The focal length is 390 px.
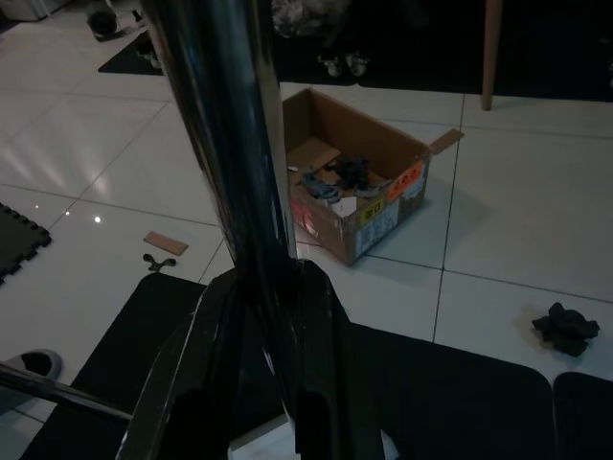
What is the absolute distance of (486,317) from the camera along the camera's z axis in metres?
0.787

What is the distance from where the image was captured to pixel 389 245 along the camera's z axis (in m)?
0.932

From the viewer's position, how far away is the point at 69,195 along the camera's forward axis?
121.6 centimetres

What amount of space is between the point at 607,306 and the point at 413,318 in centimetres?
37.8

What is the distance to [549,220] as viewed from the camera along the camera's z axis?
0.914 m

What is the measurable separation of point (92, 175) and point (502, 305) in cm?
124.6

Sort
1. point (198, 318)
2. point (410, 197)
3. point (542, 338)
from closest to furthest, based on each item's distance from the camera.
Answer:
point (198, 318) → point (542, 338) → point (410, 197)

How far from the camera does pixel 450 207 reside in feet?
3.225

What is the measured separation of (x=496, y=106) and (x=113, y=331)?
1.262 metres

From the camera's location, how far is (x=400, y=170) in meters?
0.983

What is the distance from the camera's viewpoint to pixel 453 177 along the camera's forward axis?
1.049 metres

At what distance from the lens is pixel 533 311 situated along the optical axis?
30.71 inches

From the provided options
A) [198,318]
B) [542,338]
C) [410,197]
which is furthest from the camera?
[410,197]

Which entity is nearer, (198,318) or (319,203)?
(198,318)

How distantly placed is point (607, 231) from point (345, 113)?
2.223 ft

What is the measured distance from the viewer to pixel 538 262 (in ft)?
2.792

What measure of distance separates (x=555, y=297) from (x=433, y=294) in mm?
241

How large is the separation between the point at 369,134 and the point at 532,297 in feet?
1.744

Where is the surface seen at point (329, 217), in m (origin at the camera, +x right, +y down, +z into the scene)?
(0.049, -0.019, 0.806)

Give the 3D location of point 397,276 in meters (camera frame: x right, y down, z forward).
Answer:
(0.204, 0.113, 0.875)

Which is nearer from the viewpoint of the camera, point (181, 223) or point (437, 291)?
point (437, 291)

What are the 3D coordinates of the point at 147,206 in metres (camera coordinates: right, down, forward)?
(-0.463, -0.058, 1.134)

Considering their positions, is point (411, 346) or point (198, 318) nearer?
point (198, 318)
